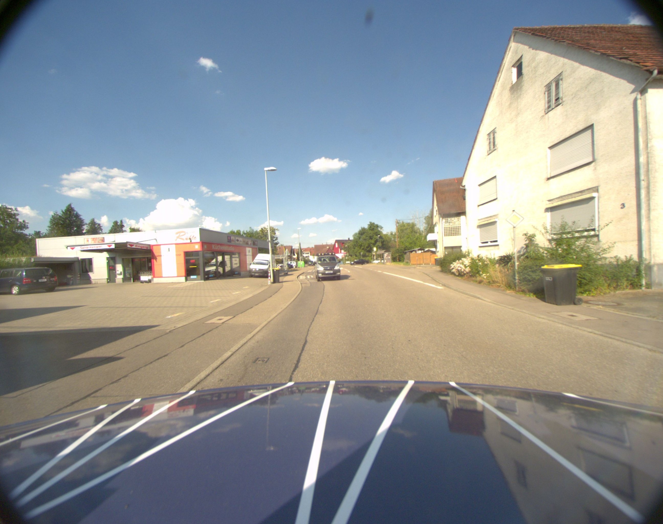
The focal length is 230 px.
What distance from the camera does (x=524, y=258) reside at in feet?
35.5

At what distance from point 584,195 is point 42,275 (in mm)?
29860

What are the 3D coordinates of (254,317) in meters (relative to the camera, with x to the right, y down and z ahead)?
(-2.42, 1.62, 7.18)

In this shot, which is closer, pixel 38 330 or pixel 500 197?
pixel 38 330

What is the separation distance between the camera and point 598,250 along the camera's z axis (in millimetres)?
8594

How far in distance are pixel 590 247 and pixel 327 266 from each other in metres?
13.7

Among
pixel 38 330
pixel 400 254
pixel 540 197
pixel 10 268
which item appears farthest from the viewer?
pixel 400 254

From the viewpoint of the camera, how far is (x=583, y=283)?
22.2ft

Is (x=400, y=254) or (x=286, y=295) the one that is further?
(x=400, y=254)

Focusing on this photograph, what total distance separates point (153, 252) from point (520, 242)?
2543cm

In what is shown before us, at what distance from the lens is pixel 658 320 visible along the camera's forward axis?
5.26 m

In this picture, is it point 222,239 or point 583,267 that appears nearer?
point 583,267

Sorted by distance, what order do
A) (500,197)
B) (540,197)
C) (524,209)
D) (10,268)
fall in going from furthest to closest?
(10,268)
(500,197)
(524,209)
(540,197)

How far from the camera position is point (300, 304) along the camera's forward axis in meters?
9.16

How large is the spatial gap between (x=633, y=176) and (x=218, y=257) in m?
23.9

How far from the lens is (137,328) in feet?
20.9

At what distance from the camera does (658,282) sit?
7.14m

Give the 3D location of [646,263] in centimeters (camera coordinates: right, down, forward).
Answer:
(978, -5, 726)

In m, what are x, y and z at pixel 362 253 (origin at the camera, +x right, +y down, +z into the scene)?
(8.69, -3.12, 68.59)

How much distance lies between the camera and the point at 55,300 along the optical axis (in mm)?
12112

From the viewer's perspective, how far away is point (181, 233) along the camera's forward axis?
20.6m

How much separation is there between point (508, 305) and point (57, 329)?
13507 mm

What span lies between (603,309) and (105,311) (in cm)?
1607
